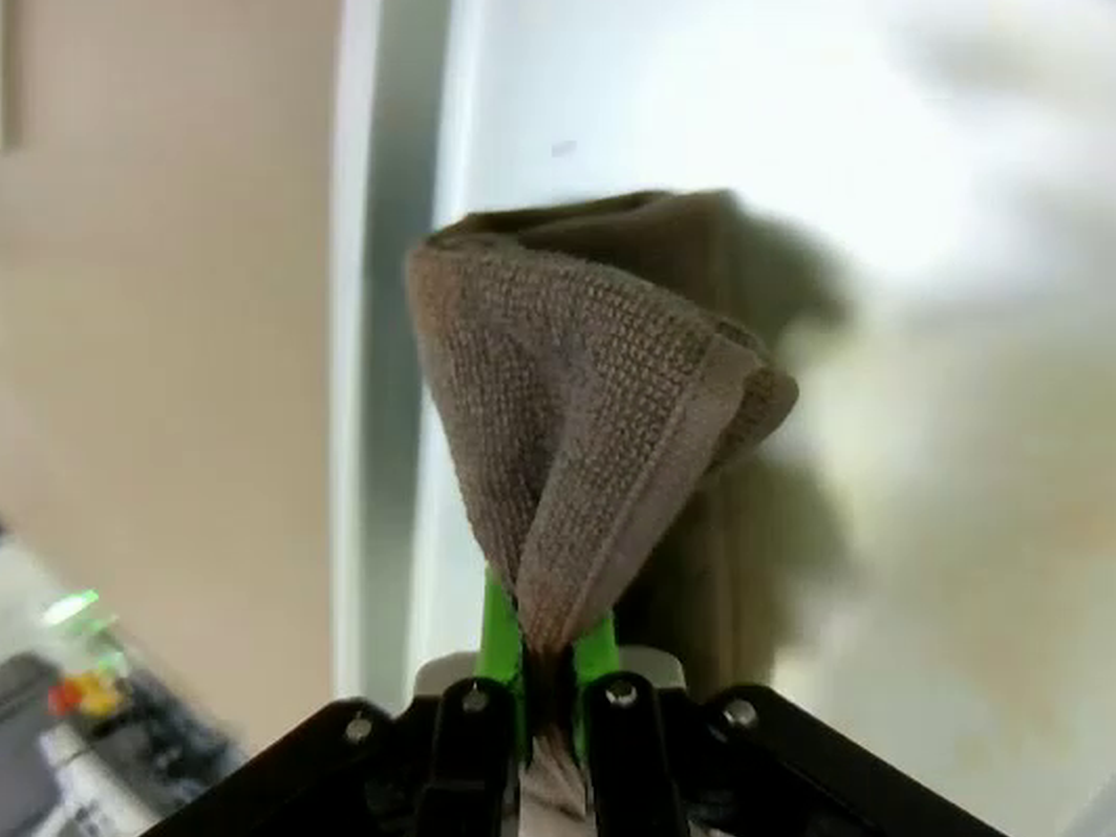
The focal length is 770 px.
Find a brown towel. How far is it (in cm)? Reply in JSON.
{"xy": [590, 389], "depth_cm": 11.2}
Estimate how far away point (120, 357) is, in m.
0.339
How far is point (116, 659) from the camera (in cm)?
74.8
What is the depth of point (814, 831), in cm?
7.8
